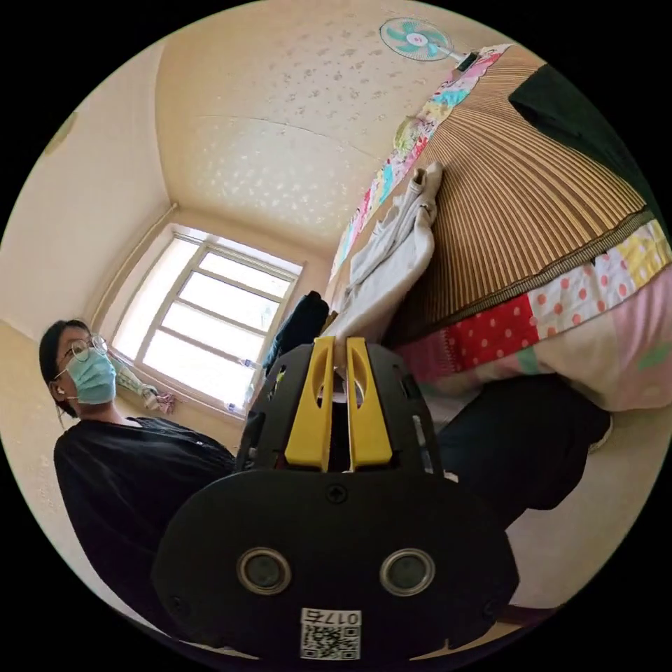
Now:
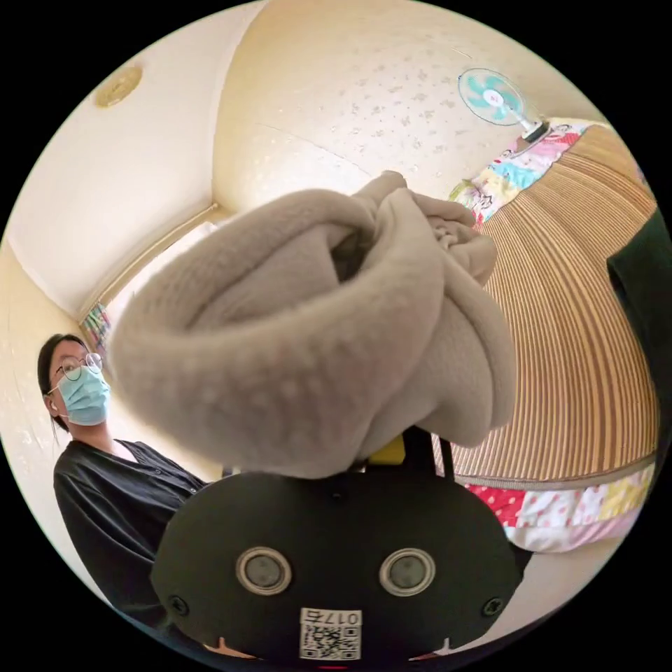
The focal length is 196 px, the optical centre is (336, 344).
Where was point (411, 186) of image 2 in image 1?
[357, 135]
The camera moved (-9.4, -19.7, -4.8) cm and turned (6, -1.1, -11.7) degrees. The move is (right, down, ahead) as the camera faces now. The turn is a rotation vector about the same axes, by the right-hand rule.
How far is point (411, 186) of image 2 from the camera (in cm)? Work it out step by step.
Match in image 1: (357, 135)
Lens distortion: too large to triangulate
Estimated depth ≈ 124.4 cm
